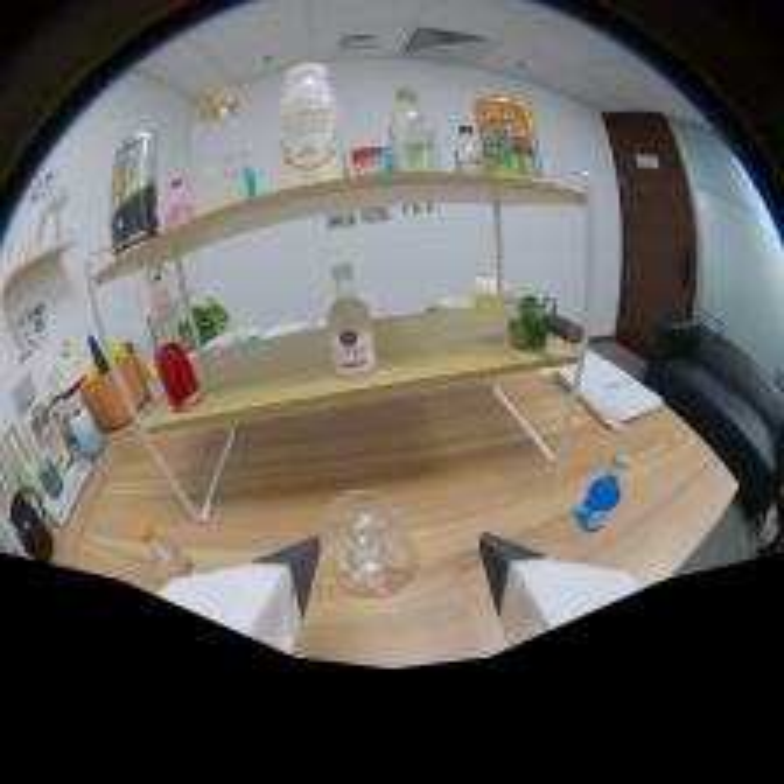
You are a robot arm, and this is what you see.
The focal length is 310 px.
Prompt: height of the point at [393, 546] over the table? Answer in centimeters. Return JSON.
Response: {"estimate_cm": 5.9}

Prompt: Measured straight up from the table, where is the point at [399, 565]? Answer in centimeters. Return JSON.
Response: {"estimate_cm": 3.5}

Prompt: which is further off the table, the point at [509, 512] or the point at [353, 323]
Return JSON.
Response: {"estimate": "point at [353, 323]"}

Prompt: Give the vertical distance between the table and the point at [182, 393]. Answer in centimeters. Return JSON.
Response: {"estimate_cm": 17.7}

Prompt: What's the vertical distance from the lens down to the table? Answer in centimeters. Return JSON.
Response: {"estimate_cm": 28.1}

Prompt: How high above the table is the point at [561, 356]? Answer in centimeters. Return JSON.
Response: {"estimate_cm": 15.9}

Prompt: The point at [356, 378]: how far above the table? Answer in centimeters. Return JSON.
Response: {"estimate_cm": 16.1}

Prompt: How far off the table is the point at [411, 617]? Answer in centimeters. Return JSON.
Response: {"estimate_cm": 0.0}

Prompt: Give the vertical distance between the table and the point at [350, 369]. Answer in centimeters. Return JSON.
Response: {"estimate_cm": 17.1}

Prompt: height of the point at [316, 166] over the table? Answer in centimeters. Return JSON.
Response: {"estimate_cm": 34.7}

